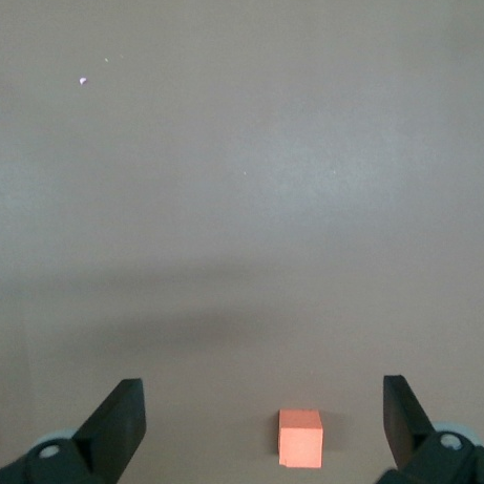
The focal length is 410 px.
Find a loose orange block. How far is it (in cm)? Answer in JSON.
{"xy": [300, 438], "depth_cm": 59.0}
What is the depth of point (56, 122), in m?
0.59
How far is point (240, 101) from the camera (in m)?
0.61
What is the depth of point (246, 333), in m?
0.63
